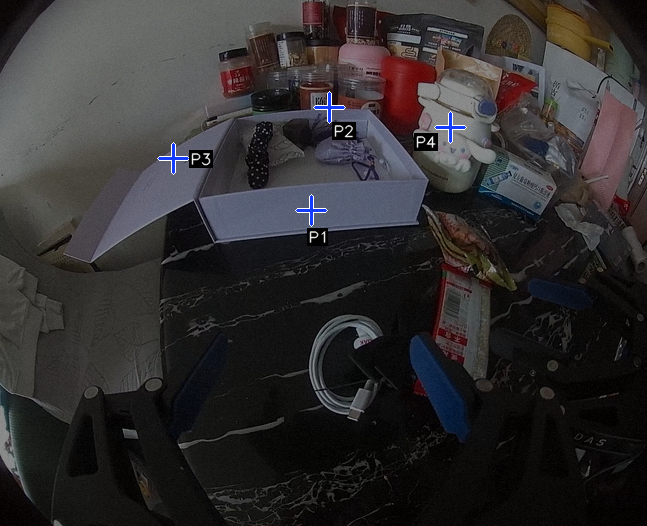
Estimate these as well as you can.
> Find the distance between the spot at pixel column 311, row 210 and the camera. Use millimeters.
Approx. 237 mm
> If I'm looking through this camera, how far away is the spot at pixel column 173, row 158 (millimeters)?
Approx. 318 mm
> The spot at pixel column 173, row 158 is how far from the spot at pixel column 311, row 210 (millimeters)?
Approx. 261 mm
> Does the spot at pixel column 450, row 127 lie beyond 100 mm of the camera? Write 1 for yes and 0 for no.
1
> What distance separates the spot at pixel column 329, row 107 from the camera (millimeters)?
Approx. 385 mm
